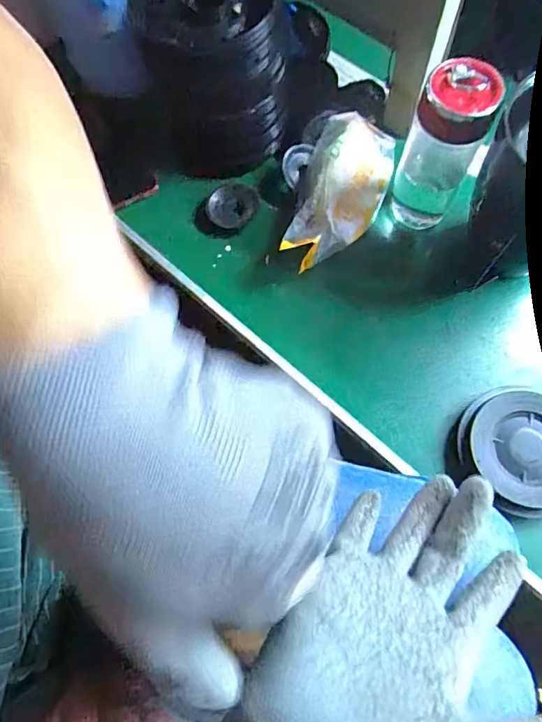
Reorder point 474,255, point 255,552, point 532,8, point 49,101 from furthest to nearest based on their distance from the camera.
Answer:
point 532,8
point 474,255
point 49,101
point 255,552

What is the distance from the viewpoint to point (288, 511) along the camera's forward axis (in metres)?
0.157

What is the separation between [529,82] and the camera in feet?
1.386

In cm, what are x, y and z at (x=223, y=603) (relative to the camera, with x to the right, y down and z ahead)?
(-1.5, 7.4, 15.4)

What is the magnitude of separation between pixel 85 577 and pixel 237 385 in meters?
0.074

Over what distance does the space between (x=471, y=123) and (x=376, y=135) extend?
0.182 meters

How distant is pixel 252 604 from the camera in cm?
15.6

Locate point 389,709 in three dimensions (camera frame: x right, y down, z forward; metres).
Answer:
(0.048, 0.143, 0.206)

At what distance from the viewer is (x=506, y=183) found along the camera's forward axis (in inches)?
21.17

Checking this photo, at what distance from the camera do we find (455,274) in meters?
0.564

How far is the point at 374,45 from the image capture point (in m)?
0.687

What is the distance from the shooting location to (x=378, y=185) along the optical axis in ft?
1.911

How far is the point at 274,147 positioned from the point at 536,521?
49.2 cm

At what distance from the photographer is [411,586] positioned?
25.7 centimetres

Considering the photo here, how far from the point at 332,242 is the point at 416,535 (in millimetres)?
347

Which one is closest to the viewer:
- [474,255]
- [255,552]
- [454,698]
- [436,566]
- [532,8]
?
[255,552]

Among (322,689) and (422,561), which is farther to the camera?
(422,561)

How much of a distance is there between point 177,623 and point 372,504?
0.169 meters

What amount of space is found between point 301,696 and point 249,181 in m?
0.534

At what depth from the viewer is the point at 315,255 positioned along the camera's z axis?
1.798ft

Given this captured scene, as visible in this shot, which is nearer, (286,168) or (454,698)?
(454,698)

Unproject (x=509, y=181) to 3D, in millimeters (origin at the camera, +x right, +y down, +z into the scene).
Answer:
(254, -191, 536)

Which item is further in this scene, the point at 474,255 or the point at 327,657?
the point at 474,255
